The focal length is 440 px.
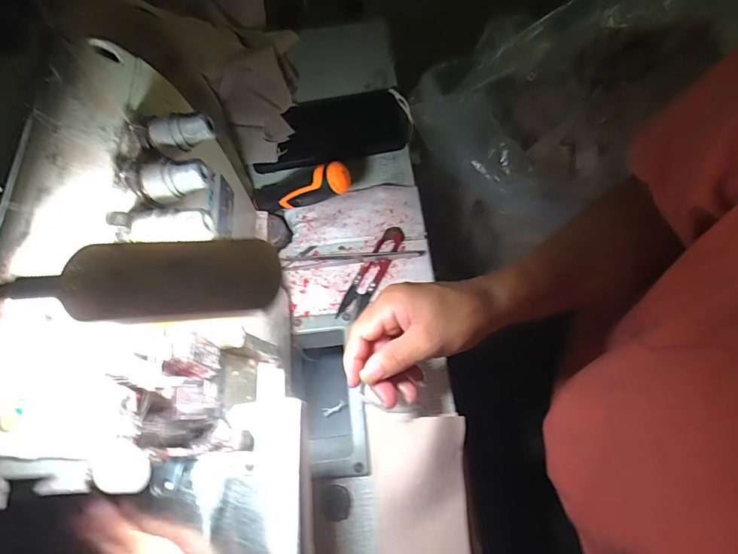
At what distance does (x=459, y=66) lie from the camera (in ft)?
1.78

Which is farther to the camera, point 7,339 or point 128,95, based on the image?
point 128,95

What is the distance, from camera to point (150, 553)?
0.21 m

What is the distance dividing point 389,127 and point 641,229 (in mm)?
280

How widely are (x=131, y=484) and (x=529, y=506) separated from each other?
0.44 meters

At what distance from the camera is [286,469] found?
0.25 metres

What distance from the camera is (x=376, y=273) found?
16.07 inches

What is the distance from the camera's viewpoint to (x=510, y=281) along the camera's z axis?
1.022ft

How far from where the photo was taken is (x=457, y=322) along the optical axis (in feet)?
0.94

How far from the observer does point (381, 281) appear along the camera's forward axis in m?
0.41

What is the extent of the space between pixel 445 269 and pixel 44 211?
48.8 cm

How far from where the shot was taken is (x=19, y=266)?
0.587 ft

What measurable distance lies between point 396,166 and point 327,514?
13.26 inches

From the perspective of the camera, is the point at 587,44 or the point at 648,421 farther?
the point at 587,44

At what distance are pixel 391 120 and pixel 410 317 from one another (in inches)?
11.58

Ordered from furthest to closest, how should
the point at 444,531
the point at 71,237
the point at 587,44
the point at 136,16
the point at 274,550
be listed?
the point at 587,44 → the point at 136,16 → the point at 444,531 → the point at 274,550 → the point at 71,237

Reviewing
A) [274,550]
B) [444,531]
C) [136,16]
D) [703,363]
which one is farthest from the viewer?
[136,16]

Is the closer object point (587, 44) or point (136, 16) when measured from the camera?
point (136, 16)

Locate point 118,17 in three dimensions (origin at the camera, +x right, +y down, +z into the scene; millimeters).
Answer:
(-231, -239, 402)

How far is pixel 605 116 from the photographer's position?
0.45m

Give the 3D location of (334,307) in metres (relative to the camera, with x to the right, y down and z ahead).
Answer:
(-0.032, 0.028, 0.401)

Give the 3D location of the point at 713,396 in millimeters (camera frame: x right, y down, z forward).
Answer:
(207, 72, 262)

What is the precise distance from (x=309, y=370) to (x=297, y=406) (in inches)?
6.91
